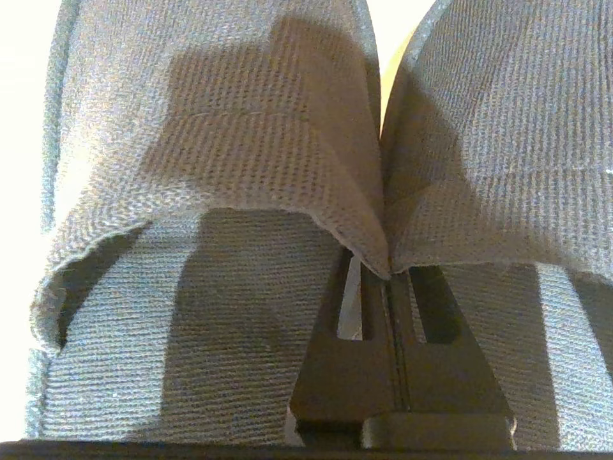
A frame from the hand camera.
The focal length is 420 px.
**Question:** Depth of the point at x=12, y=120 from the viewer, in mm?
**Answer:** I'd say 308 millimeters.

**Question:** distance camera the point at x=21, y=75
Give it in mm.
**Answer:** Approximately 302 millimeters.

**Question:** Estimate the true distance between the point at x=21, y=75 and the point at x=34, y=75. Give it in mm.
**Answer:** Roughly 10 millimeters in a straight line.

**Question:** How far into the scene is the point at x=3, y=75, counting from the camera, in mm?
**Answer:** The depth is 304 millimeters.

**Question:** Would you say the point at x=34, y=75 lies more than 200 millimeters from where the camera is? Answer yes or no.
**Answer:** Yes

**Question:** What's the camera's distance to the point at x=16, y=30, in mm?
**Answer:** 298 millimeters, roughly.

